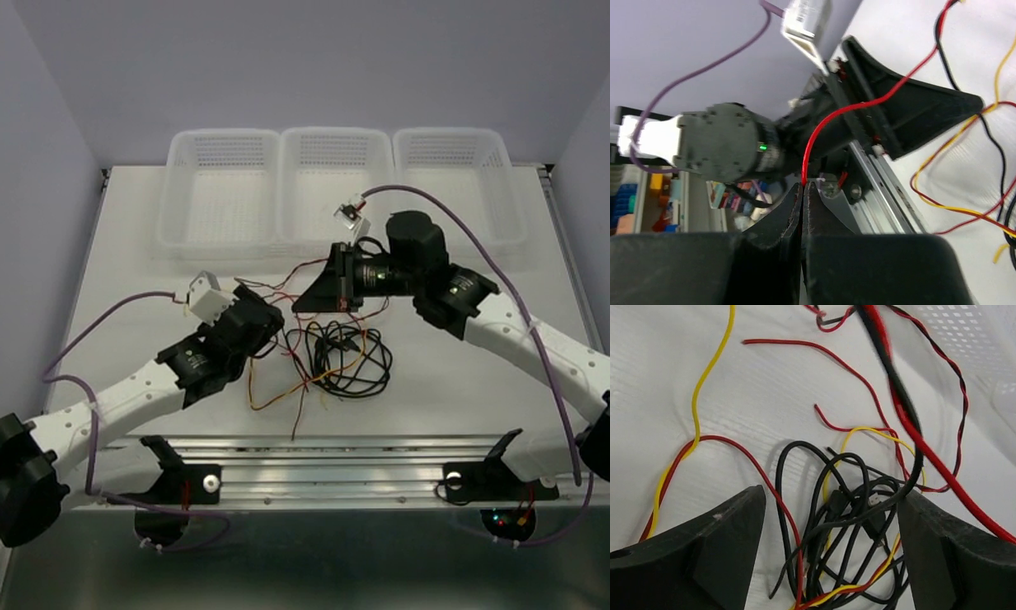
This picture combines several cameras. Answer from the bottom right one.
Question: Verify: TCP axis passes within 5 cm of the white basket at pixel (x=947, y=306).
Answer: Nope.

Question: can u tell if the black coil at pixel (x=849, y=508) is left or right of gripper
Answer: For the black coil at pixel (x=849, y=508), it's right.

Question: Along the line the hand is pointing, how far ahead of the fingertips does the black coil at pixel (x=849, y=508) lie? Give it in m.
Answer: Approx. 0.076 m.

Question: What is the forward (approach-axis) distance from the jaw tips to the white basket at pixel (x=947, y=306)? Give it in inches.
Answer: Approximately 8.2 in.

